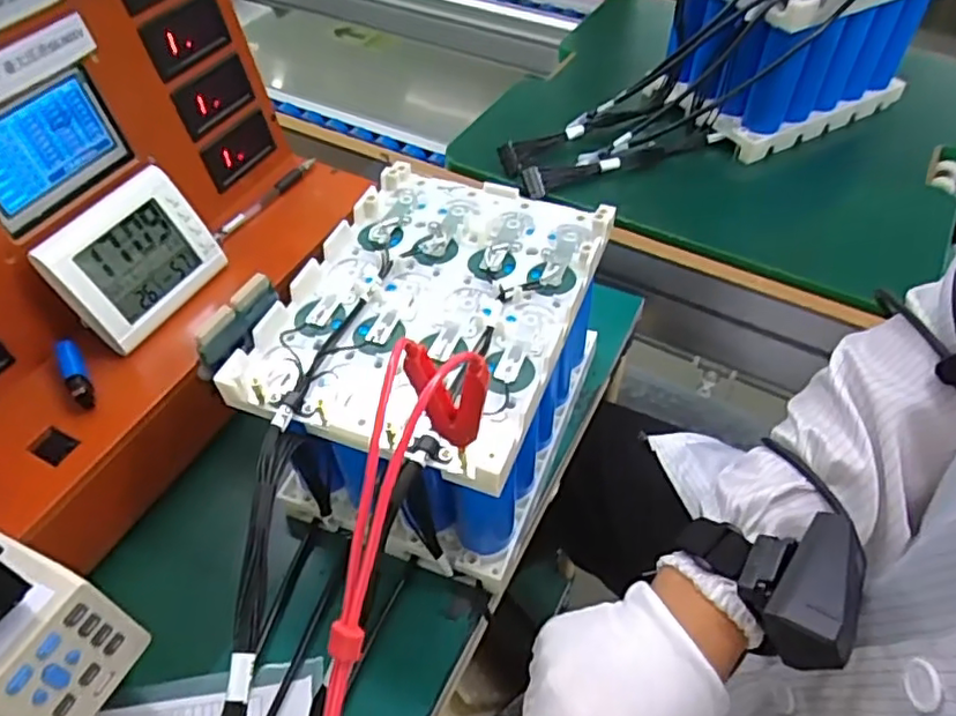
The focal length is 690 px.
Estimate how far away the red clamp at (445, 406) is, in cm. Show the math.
Opposite edges: (464, 353), (464, 448)
True size ~ 4.3 cm
Apparent size = 448 - 353 = 95 px
Distance = focal length * true size / apparent size = 690 * 4.3 / 95 = 31.2 cm
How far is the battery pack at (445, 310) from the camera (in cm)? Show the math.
Opposite edges: (612, 206), (447, 574)
True size ~ 28.4 cm
Apparent size = sqrt((612 - 447)**2 + (574 - 206)**2) = 403 px
Distance = focal length * true size / apparent size = 690 * 28.4 / 403 = 48.6 cm
